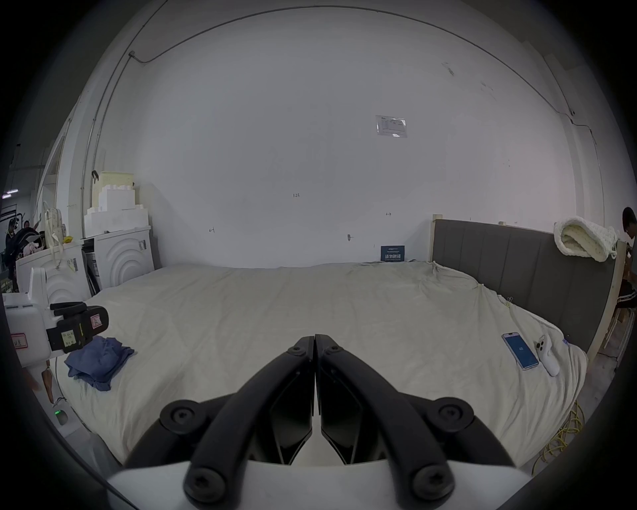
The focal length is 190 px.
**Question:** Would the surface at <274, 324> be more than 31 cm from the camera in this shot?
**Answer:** yes

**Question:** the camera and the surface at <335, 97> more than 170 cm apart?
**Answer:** no

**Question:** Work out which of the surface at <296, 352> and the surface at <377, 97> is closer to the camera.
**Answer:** surface at <296, 352>

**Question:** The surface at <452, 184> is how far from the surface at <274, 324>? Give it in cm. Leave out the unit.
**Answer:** 147.1

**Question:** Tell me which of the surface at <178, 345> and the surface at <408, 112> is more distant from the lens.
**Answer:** surface at <408, 112>

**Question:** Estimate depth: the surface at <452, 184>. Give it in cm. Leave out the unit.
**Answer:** 111.5

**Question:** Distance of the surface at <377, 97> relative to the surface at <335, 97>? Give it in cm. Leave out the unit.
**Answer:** 30.9

